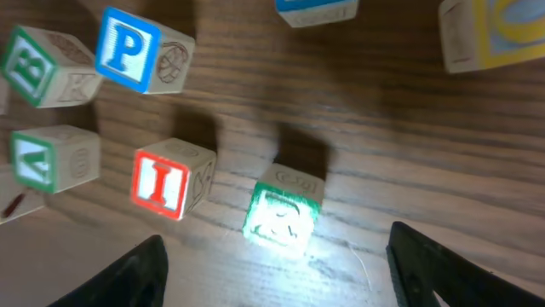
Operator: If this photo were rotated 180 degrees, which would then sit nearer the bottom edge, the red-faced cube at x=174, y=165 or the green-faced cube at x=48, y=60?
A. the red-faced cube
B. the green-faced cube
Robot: B
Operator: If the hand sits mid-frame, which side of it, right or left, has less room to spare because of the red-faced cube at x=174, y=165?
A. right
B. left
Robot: B
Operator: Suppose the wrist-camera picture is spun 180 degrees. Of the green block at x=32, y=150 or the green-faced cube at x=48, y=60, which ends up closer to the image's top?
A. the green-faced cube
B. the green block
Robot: B
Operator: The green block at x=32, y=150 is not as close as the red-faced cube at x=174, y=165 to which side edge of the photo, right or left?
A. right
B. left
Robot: A
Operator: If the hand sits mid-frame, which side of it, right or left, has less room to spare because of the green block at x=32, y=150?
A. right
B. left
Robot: B
